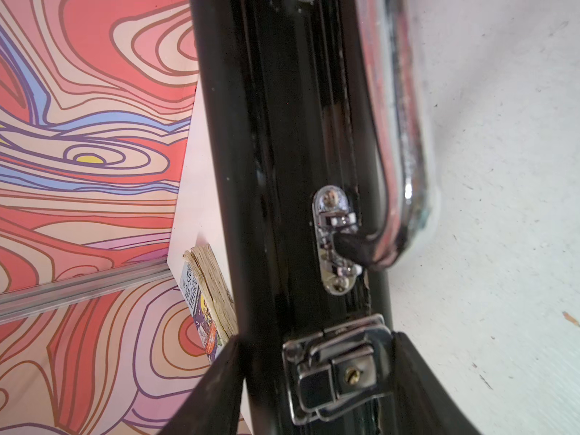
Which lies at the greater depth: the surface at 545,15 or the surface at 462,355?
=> The surface at 462,355.
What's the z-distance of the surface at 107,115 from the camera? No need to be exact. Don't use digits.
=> Sixteen inches.
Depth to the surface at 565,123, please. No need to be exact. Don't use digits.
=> Five inches.
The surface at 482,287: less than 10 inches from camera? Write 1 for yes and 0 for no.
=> 1
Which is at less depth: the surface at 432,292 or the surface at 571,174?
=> The surface at 571,174.
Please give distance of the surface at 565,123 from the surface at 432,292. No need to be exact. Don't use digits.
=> Five inches.
